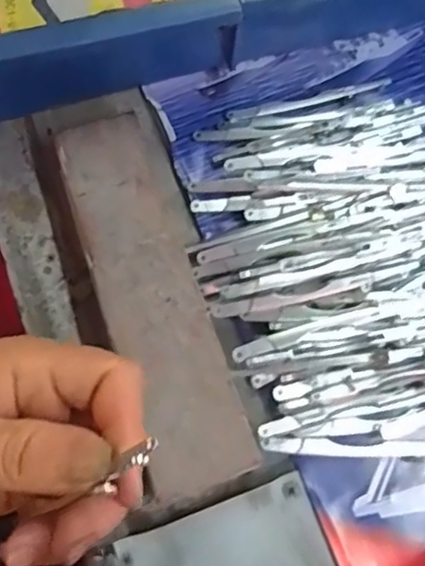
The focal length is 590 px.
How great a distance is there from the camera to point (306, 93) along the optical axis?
347mm

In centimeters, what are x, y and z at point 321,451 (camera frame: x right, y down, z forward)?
(5.1, 7.8, 29.4)

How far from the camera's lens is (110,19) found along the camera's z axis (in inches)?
10.35

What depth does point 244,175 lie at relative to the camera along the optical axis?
320 mm

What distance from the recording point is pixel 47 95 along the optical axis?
30.7 cm

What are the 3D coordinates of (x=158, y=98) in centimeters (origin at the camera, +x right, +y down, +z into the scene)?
(-3.2, -11.1, 34.3)

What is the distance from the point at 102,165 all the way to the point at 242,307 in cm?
10.1

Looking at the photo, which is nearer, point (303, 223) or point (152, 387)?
point (152, 387)

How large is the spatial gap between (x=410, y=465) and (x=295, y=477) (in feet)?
0.184

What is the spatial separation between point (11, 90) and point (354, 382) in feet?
0.727

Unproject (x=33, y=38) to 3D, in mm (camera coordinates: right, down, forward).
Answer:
(-83, -113, 261)

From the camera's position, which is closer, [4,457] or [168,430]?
[4,457]

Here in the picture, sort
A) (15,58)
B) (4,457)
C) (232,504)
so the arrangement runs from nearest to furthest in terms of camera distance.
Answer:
(4,457)
(15,58)
(232,504)

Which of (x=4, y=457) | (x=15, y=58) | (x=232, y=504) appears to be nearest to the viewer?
(x=4, y=457)

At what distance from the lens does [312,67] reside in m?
0.351

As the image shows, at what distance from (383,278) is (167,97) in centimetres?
16.2

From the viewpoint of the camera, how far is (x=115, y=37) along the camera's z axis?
0.875ft

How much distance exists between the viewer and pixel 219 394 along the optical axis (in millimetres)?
272

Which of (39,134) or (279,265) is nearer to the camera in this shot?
(279,265)

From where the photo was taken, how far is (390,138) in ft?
1.081

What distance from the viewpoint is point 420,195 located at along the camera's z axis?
12.55 inches

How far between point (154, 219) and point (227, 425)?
0.332 ft

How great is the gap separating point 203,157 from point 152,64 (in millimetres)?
59
